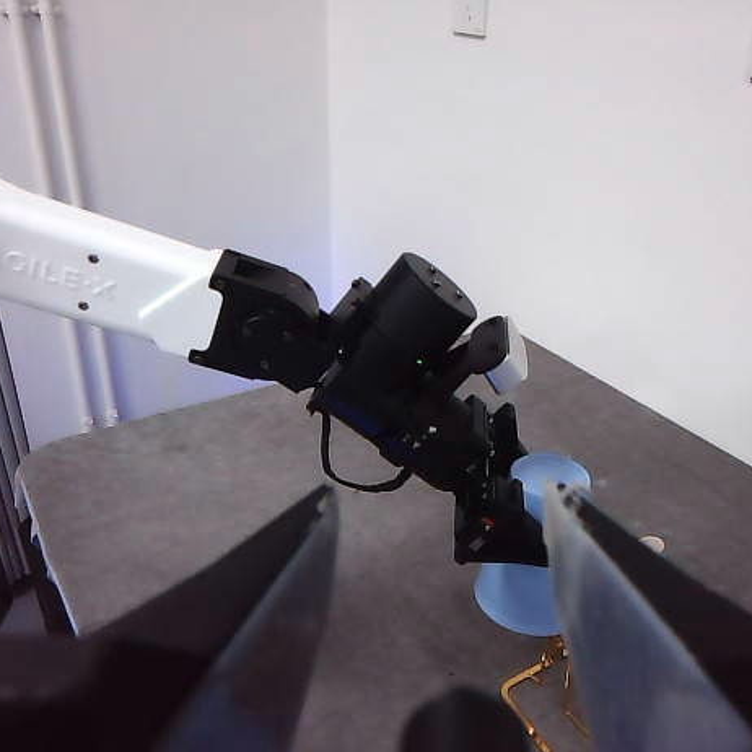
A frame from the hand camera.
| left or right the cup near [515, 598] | Right. |
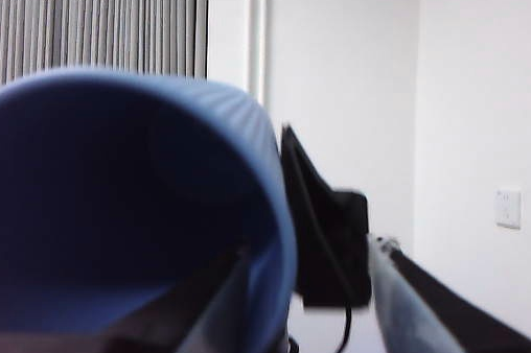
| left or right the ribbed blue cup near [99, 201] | Left. |
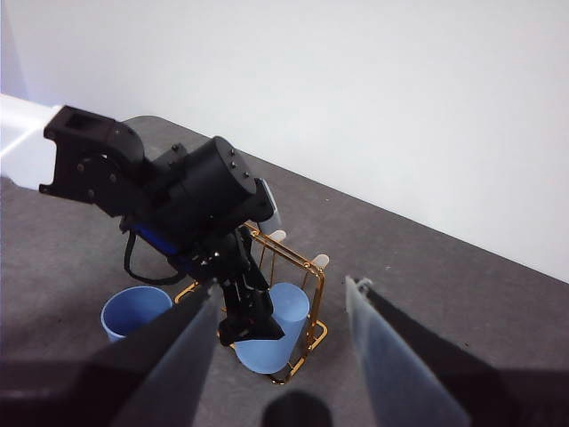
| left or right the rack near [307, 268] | Right. |
